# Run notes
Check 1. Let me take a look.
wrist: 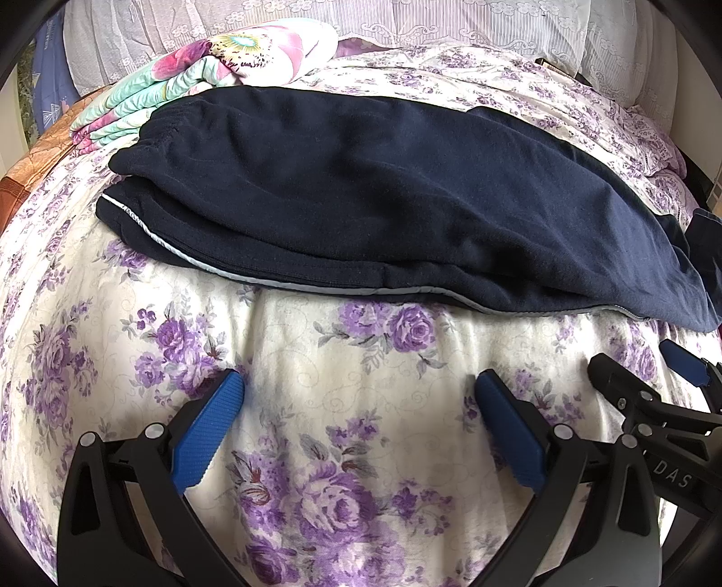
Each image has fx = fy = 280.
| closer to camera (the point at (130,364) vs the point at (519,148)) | The point at (130,364). |
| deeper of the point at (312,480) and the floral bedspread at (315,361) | The floral bedspread at (315,361). |
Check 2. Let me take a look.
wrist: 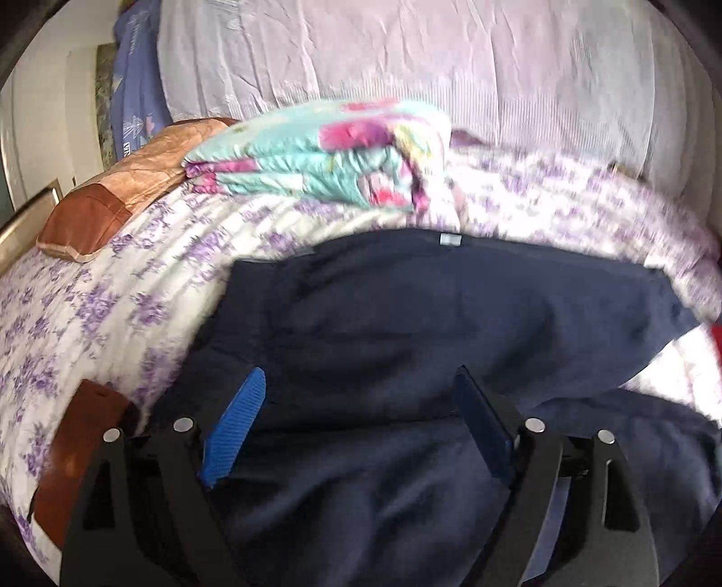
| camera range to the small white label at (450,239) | 0.28 m. |
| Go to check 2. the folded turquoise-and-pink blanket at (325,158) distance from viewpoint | 0.34 m. |
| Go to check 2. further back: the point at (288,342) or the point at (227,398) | The point at (288,342). |
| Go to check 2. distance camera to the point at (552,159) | 0.48 m. |
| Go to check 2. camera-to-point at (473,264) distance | 0.25 m. |
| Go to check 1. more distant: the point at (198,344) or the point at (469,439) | The point at (198,344). |
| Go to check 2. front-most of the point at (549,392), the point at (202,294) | The point at (549,392). |
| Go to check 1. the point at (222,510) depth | 0.07 m. |
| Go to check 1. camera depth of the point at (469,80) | 0.37 m. |
